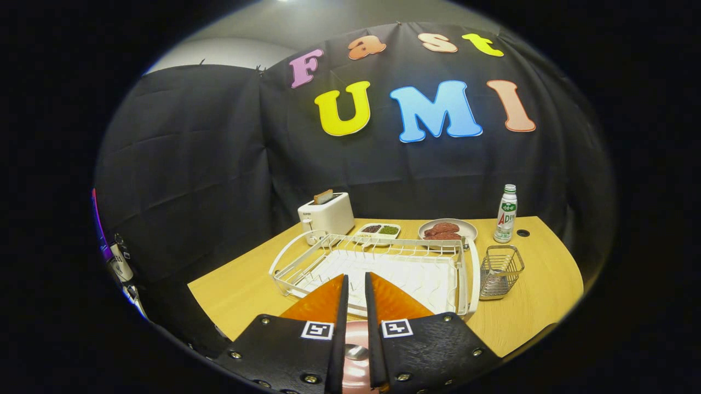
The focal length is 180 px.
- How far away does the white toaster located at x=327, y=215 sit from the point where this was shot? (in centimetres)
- 57.8 cm.
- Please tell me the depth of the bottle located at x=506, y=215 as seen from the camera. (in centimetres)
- 37.8 cm.
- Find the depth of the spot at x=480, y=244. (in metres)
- 0.435 m.
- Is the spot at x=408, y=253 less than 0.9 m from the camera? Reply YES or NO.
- YES.
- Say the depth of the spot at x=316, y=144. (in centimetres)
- 86.8 cm.
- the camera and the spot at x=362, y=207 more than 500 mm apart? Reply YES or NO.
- YES.
